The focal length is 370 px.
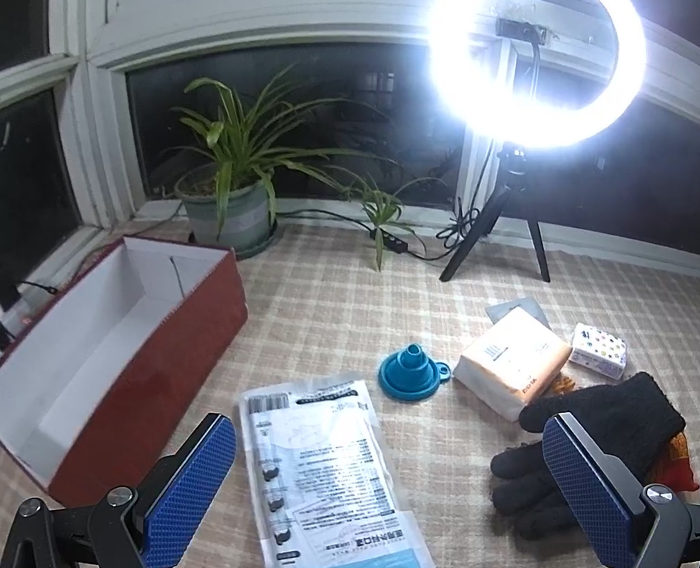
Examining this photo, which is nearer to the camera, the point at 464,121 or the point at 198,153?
the point at 464,121

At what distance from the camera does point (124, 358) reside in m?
0.393

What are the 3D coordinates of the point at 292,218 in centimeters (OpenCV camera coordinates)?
(-10.4, -11.8, 66.0)

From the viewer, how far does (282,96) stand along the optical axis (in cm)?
55.0

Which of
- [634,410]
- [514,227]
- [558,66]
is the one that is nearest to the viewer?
[634,410]

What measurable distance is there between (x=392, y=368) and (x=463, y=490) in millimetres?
140

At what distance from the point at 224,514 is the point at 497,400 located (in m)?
0.272

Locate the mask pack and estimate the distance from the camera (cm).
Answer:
(336, 506), 24.8 cm

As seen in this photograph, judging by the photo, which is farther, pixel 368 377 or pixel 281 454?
pixel 368 377

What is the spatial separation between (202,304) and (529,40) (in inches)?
20.04

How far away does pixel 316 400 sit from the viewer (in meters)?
0.336

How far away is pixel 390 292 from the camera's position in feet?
1.612

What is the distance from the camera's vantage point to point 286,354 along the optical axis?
0.404 meters

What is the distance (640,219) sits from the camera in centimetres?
57.4

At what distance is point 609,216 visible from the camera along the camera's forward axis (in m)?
0.589

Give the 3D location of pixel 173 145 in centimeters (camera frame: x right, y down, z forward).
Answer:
(-34.6, -27.1, 63.4)

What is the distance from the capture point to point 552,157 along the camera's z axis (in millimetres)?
551

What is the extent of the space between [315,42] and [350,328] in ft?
1.416
